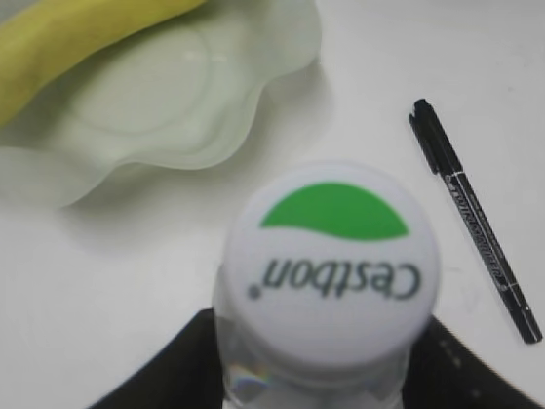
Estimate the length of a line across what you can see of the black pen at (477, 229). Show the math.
Actual span ≈ 13.7 cm
Opposite edges: (415, 104), (534, 343)
Span in pixels = sqrt((534 - 415)^2 + (343 - 104)^2) = 267 px
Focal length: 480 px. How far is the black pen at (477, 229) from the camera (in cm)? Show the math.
Depth = focal length * actual span / span in pixels = 480 * 13.7 / 267 = 24.6 cm
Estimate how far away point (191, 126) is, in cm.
26.0
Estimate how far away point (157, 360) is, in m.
0.090
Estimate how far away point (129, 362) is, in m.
0.223
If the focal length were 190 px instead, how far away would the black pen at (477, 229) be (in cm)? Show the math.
Depth = focal length * actual span / span in pixels = 190 * 13.7 / 267 = 9.7 cm
